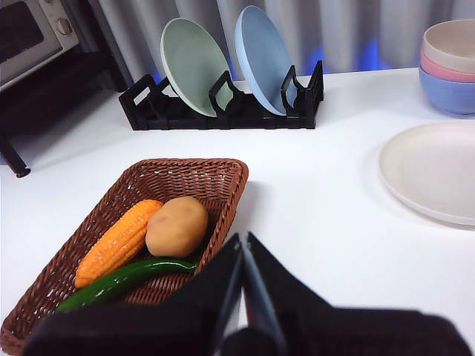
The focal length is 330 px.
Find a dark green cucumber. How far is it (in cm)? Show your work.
Position in the image: (122, 282)
Opposite edges: (119, 267), (127, 290)
Apparent size = sqrt((127 - 119)^2 + (290 - 267)^2) = 24 px
True size ≈ 2.6 cm
Distance from the camera = focal length * true size / apparent size = 330 * 2.6 / 24 = 35.8 cm
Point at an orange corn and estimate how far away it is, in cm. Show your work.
Position in the image: (119, 240)
Opposite edges: (106, 232), (131, 258)
Apparent size = sqrt((131 - 106)^2 + (258 - 232)^2) = 36 px
True size ≈ 4.4 cm
Distance from the camera = focal length * true size / apparent size = 330 * 4.4 / 36 = 40.3 cm
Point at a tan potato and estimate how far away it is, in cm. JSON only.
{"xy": [177, 226], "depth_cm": 38.0}
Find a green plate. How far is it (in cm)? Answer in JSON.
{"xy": [194, 62], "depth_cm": 67.0}
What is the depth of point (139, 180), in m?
0.500
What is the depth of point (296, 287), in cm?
8.8
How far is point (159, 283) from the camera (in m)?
0.386
